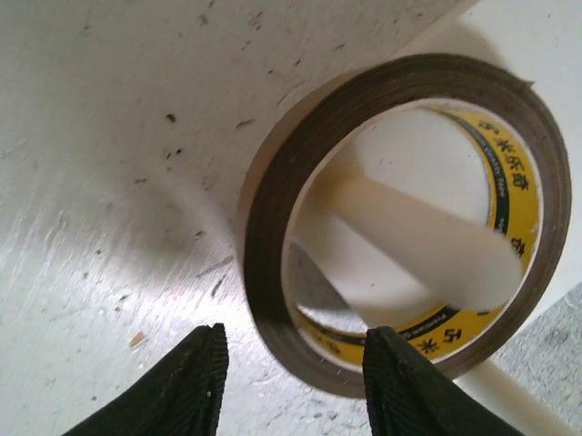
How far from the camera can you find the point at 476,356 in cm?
11.2

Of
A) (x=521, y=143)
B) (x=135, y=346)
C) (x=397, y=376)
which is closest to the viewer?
(x=397, y=376)

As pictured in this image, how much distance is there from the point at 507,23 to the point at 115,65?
0.125 meters

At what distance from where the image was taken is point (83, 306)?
111mm

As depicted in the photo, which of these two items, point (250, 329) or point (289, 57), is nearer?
point (289, 57)

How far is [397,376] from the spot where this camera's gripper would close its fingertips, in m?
0.031

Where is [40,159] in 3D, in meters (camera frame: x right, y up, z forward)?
(-0.070, 0.017, 0.096)

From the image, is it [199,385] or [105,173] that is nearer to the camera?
[199,385]

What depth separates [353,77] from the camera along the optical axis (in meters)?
0.082

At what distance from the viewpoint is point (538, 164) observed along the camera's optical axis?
0.322ft

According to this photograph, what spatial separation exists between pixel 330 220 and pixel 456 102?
0.167 feet

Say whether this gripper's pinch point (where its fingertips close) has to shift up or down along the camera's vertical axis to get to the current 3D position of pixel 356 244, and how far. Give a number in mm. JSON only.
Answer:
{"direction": "up", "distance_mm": 26}

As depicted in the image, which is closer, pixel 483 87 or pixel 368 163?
pixel 483 87

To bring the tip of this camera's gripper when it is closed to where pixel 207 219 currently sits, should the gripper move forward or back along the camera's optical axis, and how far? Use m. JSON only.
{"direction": "forward", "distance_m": 0.018}

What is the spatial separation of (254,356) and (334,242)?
54mm

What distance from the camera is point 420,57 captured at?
0.083 metres

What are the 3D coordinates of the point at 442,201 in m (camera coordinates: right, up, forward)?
(0.054, 0.008, 0.132)

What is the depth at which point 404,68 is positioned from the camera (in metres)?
0.082

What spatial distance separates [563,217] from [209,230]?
10.8 centimetres

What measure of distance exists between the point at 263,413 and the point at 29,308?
0.093 metres

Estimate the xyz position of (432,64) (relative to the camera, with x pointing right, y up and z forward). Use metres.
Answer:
(0.032, 0.037, 0.083)

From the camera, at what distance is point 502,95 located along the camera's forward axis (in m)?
0.090

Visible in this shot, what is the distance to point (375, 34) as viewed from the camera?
0.109m

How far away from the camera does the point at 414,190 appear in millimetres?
129

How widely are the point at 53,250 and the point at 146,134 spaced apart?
0.044 m

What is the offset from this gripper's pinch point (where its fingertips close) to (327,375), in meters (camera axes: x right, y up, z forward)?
(0.008, -0.011, 0.007)

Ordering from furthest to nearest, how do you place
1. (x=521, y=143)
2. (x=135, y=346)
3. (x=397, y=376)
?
(x=135, y=346), (x=521, y=143), (x=397, y=376)
